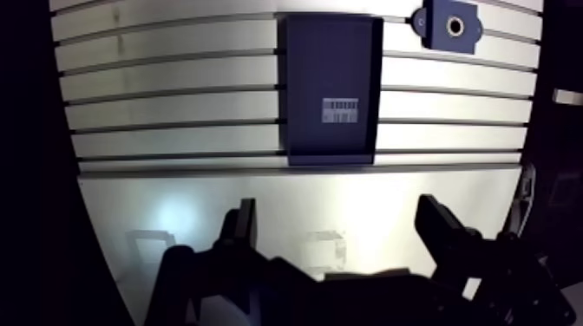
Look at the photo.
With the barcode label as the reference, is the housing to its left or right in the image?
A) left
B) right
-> B) right
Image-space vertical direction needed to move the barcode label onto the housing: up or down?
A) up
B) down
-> A) up
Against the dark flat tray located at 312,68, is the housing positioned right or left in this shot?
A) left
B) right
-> B) right
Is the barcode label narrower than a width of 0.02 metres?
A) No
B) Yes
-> A) No
